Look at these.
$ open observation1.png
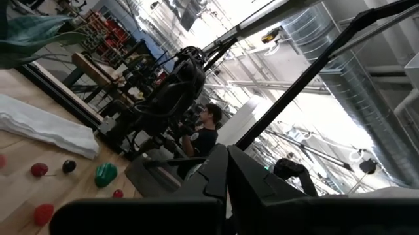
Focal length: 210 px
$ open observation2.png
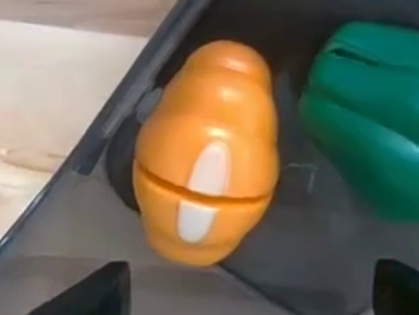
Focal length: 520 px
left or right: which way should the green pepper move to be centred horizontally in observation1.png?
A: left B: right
B
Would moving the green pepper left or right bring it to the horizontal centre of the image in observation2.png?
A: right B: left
B
